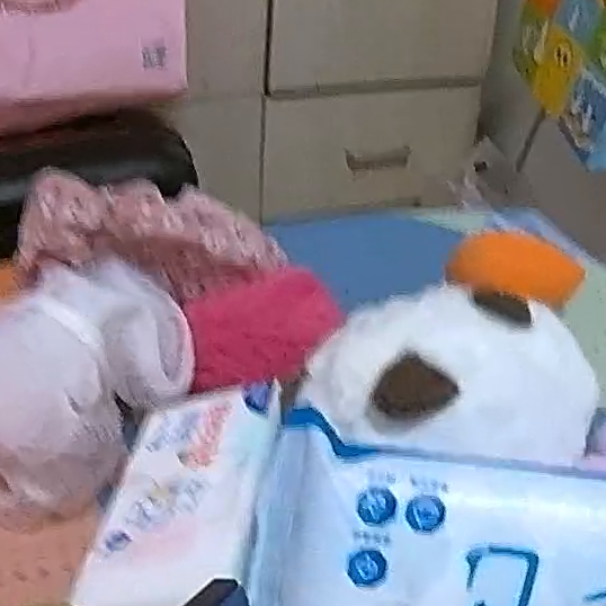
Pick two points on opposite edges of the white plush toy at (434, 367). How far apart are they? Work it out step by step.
Physical span ≈ 7.4 cm
Endpoints: (314, 353), (597, 387)
Span in pixels = √((597 - 314)² + (387 - 353)²) = 285 px
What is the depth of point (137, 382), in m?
0.22
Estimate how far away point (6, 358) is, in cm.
20.1
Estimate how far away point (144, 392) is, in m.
0.23
